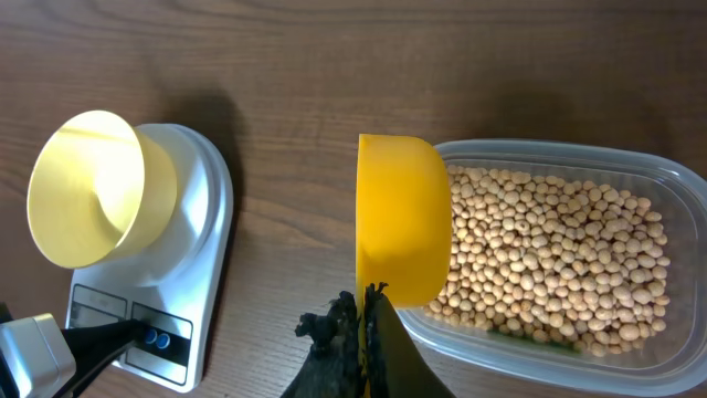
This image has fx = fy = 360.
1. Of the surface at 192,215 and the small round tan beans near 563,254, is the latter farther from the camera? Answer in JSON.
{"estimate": false}
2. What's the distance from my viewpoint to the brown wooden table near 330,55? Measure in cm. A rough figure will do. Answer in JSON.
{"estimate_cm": 32}
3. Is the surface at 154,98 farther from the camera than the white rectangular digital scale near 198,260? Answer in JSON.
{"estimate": true}
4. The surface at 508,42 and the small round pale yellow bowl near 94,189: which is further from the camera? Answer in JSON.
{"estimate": "small round pale yellow bowl near 94,189"}
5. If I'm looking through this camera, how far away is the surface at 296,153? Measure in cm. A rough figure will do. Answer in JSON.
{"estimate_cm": 31}
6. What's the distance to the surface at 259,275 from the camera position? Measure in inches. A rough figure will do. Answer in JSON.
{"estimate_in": 12}
